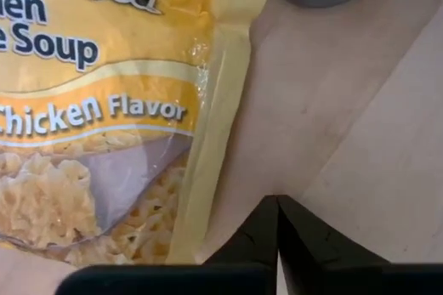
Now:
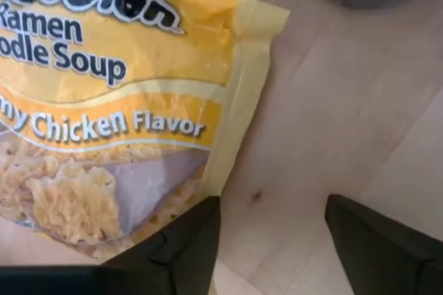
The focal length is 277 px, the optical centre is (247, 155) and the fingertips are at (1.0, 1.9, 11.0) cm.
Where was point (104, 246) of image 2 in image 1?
[78, 247]
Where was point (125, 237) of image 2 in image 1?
[103, 235]
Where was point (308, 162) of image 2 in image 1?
[261, 161]
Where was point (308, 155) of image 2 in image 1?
[261, 154]
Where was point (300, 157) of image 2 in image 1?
[254, 156]
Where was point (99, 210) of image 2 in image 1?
[72, 208]
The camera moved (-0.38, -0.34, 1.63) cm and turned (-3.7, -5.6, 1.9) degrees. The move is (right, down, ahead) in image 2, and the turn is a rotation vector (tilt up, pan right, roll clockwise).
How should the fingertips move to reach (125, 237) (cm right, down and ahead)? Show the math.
Same point in image 1: (103, 235)
Lens distortion: small
With the camera's turn undone = (103, 235) rotated by (3.7, 5.6, -1.9) degrees = (140, 217)
Parallax in y = 217 − 237 = -20 px
Pixels from centre = 217 − 155 = 62 px
Depth = (focal length × move down − pixels from centre × move ahead) ÷ parallax = (277 × (-0.34) − 62 × 1.63) ÷ (-20) = (-94.18 − 101.06) ÷ (-20) = -195.24 ÷ (-20) = 9.8 cm
Right of the camera = (x − centre x) × depth ÷ focal length = (125 − 247) × 9.8 ÷ 277 = -4.3 cm
Down from the camera = (y − centre y) × depth ÷ focal length = (237 − 155) × 9.8 ÷ 277 = 2.9 cm
Offset = (right, down, depth) − fingertips = (-4.3, 2.9, 9.8) − (1.0, 1.9, 11.0) = (-5.3, 1.0, -1.2) cm
Between the fingers? no
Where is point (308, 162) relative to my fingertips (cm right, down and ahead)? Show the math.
Same point in image 1: (261, 161)
Lens distortion: small
With the camera's turn undone = (261, 161) rotated by (3.7, 5.6, -1.9) degrees = (288, 142)
Parallax in x = 288 − 308 = -20 px
Pixels from centre = 288 − 247 = 41 px
Depth = (focal length × move right − pixels from centre × move ahead) ÷ parallax = (277 × (-0.38) − 41 × 1.63) ÷ (-20) = (-105.26 − 66.83) ÷ (-20) = -172.09 ÷ (-20) = 8.6 cm
Right of the camera = (x − centre x) × depth ÷ focal length = (308 − 247) × 8.6 ÷ 277 = 1.9 cm
Down from the camera = (y − centre y) × depth ÷ focal length = (162 − 155) × 8.6 ÷ 277 = 0.2 cm
Offset = (right, down, depth) − fingertips = (1.9, 0.2, 8.6) − (1.0, 1.9, 11.0) = (0.9, -1.7, -2.4) cm
Between the fingers? no
